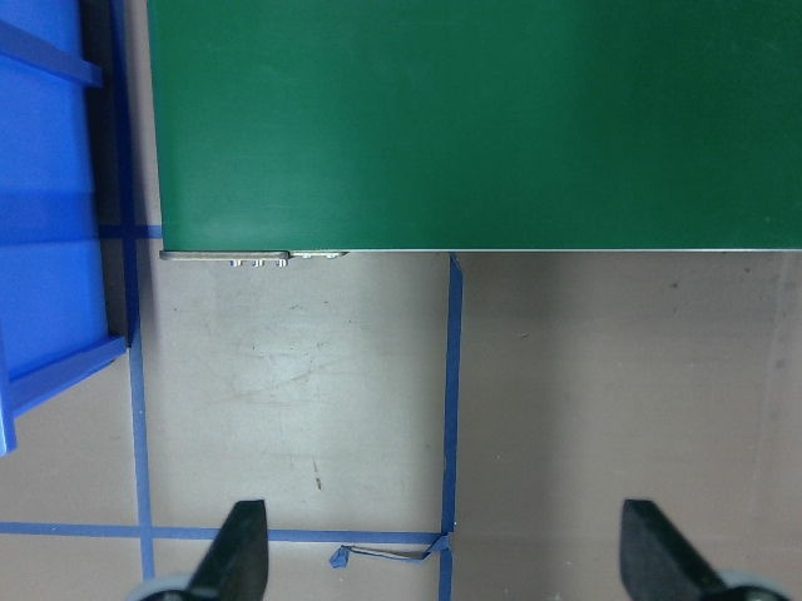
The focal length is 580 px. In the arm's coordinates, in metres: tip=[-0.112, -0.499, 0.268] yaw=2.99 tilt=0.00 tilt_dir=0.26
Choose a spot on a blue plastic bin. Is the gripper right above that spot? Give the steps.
Blue plastic bin: pixel (57, 341)
Going straight down, the gripper lands at: (425, 337)
Error right in the picture ≈ -0.234 m
Error up in the picture ≈ 0.014 m
Picture right, in the arm's axes = (cos(yaw), sin(yaw)) = (cos(2.99), sin(2.99)) = (-0.989, 0.151)
Picture up, in the arm's axes = (-sin(yaw), cos(yaw)) = (-0.151, -0.989)
Move = error right · picture right + error up · picture up = -0.234 · (-0.989, 0.151) + 0.014 · (-0.151, -0.989) = (0.229, -0.049) m
Target = tip + move = (-0.112, -0.499) + (0.229, -0.049) = (0.117, -0.548) m
Length of the move = √(0.229² + (-0.049)²) = 0.234 m
Lined up (within 0.02 m)? 0.234 ≥ 0.02, so no
